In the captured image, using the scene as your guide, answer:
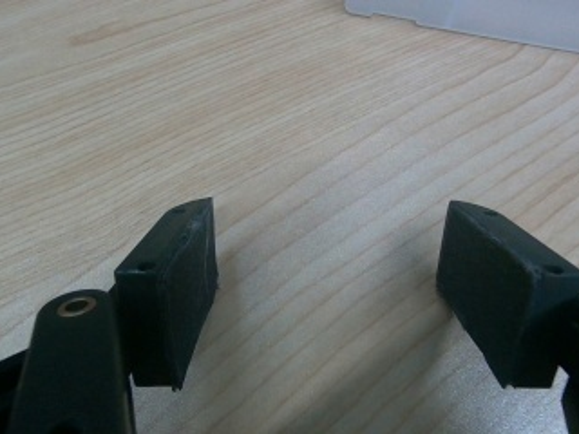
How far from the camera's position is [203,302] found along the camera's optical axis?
0.276ft

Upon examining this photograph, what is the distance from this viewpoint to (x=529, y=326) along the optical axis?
0.07 meters

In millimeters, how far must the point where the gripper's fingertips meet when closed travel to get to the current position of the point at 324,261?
6

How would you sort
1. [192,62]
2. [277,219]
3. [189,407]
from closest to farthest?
[189,407] < [277,219] < [192,62]

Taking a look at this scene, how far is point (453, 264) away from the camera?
0.282 ft

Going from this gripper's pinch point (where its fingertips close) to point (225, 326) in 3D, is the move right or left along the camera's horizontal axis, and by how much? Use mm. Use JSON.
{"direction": "left", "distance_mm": 27}

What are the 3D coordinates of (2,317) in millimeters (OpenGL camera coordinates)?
(-76, -27, -104)

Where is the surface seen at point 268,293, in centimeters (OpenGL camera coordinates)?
(-0.6, -2.1, -10.7)

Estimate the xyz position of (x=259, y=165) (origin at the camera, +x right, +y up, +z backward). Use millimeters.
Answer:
(-10, 17, -127)

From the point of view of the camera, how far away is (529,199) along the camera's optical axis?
0.390 feet

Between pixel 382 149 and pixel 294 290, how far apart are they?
0.184ft

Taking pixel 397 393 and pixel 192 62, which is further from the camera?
pixel 192 62

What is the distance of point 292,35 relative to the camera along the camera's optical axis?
156 mm

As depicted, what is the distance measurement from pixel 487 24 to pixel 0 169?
0.614 feet

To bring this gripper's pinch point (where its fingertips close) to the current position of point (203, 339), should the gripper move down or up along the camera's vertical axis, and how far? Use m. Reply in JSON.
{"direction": "down", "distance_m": 0.024}

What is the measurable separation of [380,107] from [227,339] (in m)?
0.09

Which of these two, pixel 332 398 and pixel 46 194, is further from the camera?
pixel 46 194

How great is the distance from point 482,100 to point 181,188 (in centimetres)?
10.9

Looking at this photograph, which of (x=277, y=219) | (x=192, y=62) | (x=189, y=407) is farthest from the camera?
(x=192, y=62)

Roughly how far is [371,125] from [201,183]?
2.37 inches

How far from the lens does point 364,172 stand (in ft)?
0.41

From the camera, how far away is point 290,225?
116 mm

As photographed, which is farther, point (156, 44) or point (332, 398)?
point (156, 44)

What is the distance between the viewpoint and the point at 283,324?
0.10 m

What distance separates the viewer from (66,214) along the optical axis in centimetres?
11.9

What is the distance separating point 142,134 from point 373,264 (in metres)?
0.09

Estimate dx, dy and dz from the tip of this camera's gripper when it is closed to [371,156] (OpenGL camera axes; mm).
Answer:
(16, 27, -14)
